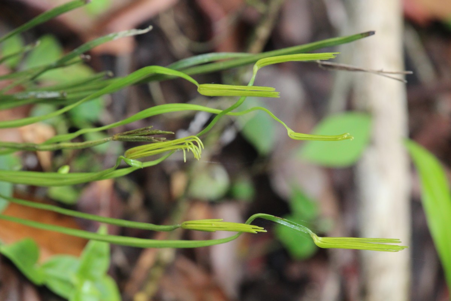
How much distance lies between the yellow-green frond tip seen at (358, 243) and the dry brown stick seen at (361, 69), point to point in cm? Format: JSON
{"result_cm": 8}
The yellow-green frond tip seen at (358, 243) or the dry brown stick seen at (361, 69): which one is farther away from the camera? Format: JSON
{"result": "dry brown stick"}
Tell me which of point (207, 88) and point (0, 96) sits nearer to the lens. Format: JSON
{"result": "point (207, 88)"}
Tell me the distance from the viewpoint to point (15, 177). [cm] Format: JSON
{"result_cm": 25}
I want to know how far point (207, 88) is from point (0, 96). [cm] Format: JSON
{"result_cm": 12}
